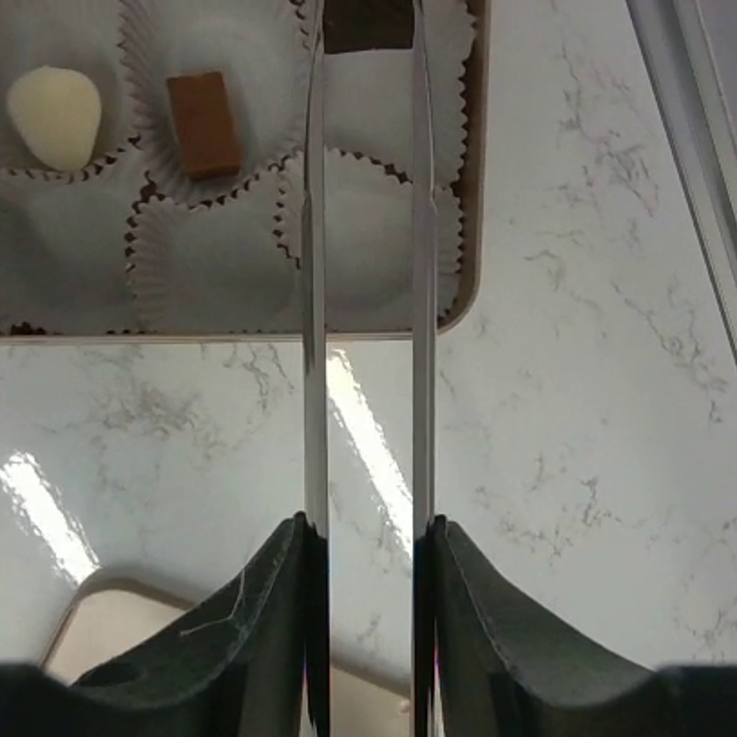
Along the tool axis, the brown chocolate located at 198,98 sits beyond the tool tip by 7.0 inches.
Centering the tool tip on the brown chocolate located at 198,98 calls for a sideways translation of 2.5 inches left.
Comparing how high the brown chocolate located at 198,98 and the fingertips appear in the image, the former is higher.
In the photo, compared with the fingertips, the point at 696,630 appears lower.
